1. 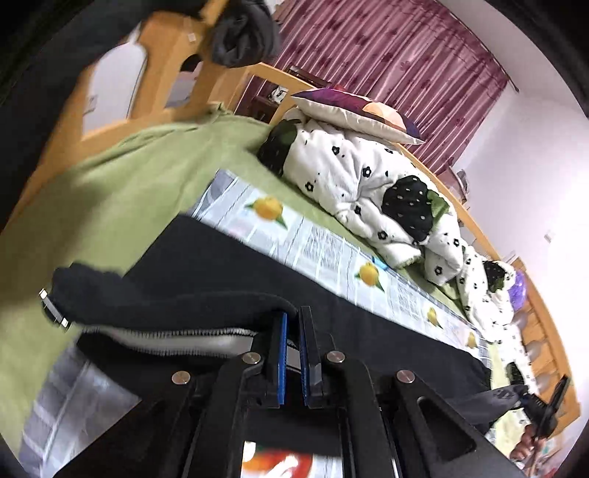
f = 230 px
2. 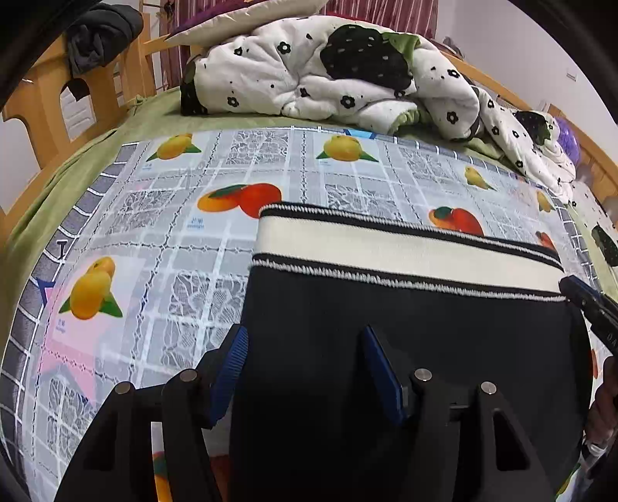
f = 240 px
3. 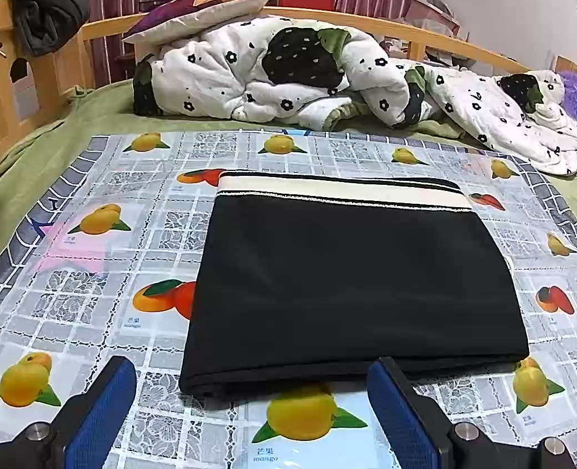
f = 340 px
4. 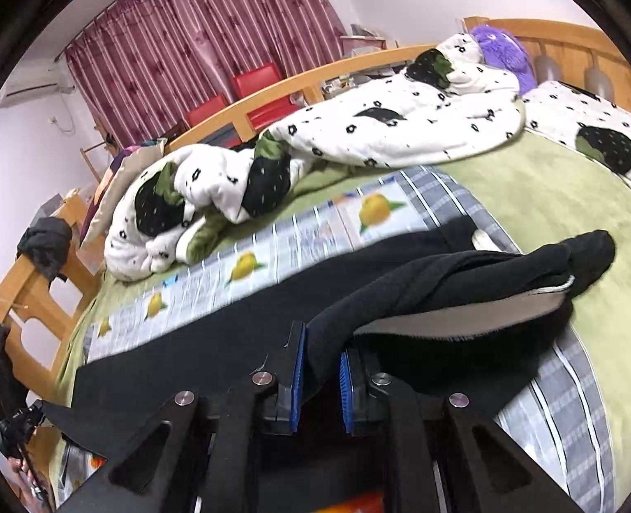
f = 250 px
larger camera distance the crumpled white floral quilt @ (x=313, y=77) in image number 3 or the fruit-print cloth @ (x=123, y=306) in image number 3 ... the crumpled white floral quilt
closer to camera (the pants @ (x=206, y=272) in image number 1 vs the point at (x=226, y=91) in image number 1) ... the pants @ (x=206, y=272) in image number 1
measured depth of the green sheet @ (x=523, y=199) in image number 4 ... 30.3 centimeters
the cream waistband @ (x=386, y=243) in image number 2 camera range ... 14.3 centimeters
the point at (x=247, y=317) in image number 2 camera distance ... 12.9 centimeters
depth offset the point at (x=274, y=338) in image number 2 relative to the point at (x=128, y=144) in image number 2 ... -15.8 centimeters
